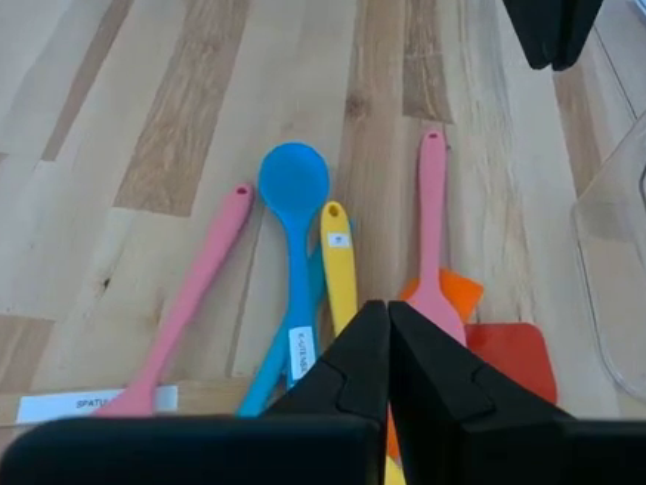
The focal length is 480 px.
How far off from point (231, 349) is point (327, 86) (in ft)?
0.697

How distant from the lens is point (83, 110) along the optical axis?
12.95 inches

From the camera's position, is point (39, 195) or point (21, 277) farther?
point (39, 195)

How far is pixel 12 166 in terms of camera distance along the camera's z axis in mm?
301

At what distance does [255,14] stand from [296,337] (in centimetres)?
28.7

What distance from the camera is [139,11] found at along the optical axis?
0.384m

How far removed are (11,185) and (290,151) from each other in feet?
0.555

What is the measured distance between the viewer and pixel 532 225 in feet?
1.061

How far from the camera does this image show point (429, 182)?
32.1cm

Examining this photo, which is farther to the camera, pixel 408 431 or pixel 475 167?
pixel 475 167

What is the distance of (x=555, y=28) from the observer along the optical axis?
0.154 meters

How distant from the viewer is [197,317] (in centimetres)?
26.7

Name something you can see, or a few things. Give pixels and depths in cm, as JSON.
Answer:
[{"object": "blue plastic spoon", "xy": [293, 179], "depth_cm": 30.2}, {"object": "orange plastic utensil", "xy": [459, 294], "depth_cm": 26.7}]

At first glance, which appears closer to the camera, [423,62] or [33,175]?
[33,175]

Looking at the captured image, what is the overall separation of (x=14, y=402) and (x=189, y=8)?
313mm

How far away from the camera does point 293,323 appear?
24.6 cm

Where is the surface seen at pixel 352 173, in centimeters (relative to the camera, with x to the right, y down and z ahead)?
(2.1, -4.7, 32.8)

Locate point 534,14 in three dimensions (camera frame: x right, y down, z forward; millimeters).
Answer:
(70, -75, 154)
